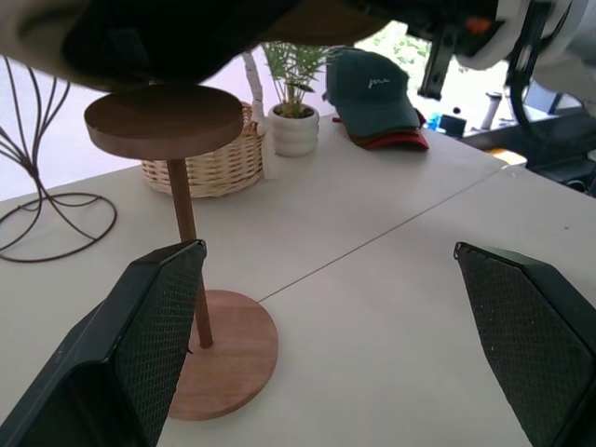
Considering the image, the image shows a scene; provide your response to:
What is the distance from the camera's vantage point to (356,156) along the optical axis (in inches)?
28.86

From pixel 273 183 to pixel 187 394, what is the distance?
38.4cm

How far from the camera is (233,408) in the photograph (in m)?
0.321

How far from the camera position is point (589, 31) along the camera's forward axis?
0.725 ft

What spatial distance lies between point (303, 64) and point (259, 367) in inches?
19.75

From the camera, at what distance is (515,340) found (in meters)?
0.077

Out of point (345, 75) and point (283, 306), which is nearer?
point (283, 306)

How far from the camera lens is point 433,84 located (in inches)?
8.30

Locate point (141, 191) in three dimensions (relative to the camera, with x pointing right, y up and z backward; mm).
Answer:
(-254, 58, -594)

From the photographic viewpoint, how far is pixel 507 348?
0.079 meters

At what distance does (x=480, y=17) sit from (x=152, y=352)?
214mm

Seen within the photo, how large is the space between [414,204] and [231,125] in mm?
468

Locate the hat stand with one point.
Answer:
(187, 233)

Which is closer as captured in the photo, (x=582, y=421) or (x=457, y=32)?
(x=582, y=421)

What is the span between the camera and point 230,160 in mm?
556

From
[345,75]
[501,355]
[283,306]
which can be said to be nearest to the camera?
[501,355]

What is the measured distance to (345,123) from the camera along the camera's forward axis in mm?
781

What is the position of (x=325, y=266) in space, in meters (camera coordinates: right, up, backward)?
(0.036, -0.052, -0.473)
